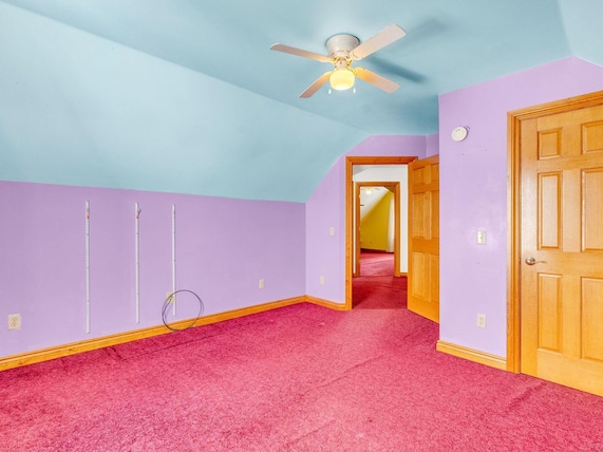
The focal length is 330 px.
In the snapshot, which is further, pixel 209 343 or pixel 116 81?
pixel 209 343

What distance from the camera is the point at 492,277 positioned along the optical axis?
2.68m

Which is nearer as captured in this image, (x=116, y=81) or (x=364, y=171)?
(x=116, y=81)

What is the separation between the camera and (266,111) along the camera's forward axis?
326 centimetres

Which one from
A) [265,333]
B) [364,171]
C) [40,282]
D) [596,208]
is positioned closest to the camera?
[596,208]

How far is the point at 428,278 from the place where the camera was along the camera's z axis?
396 centimetres

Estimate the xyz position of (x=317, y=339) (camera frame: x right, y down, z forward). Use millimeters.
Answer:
(154, 1107, 3228)

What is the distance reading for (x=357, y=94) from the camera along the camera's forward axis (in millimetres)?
3029

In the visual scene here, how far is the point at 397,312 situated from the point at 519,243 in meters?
2.00

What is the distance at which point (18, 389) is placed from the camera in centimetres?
225

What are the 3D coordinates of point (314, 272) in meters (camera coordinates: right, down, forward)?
(0.18, 0.66, 4.67)

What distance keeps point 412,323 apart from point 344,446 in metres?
2.30

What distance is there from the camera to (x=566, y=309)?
2.33m

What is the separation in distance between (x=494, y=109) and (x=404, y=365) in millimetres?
2172

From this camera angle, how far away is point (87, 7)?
1803mm

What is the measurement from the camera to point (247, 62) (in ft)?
8.03

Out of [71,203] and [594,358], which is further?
[71,203]

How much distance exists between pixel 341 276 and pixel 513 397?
2.40 meters

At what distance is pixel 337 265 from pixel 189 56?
116 inches

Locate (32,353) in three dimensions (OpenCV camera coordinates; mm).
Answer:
(-2150, 1016, 2648)

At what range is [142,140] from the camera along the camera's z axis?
9.41ft

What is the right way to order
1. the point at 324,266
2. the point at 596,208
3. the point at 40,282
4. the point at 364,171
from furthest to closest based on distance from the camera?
the point at 364,171
the point at 324,266
the point at 40,282
the point at 596,208

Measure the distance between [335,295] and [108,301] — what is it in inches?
103
